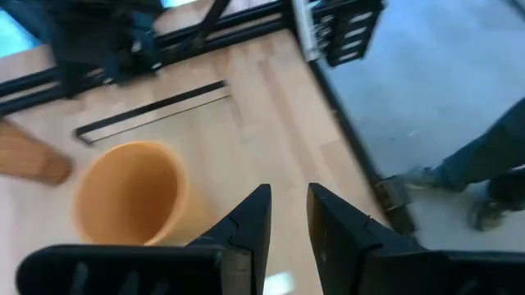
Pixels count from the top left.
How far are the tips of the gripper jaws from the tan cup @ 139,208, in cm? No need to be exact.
About 19 cm from the tan cup @ 139,208.
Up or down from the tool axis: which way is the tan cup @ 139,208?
Shift down.
